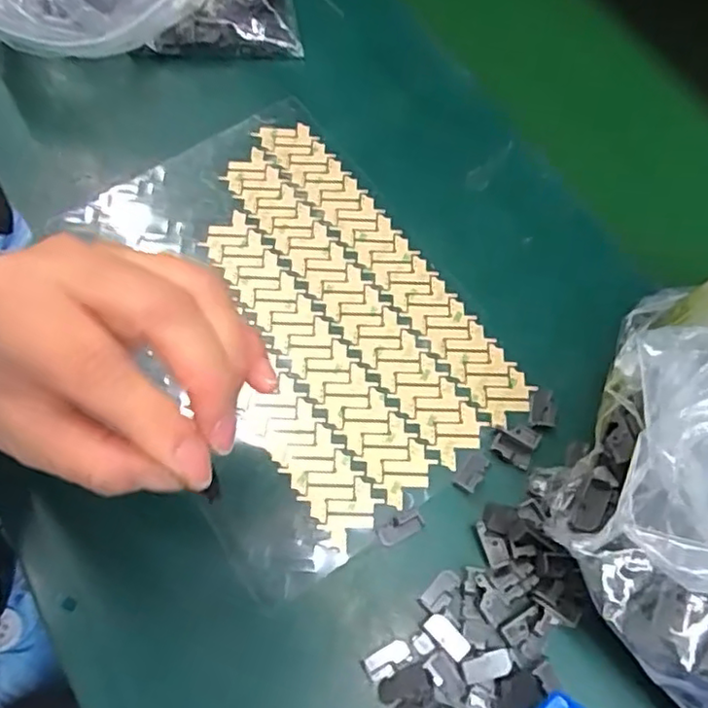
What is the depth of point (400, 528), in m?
0.30
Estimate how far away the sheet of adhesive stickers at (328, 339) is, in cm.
34.7
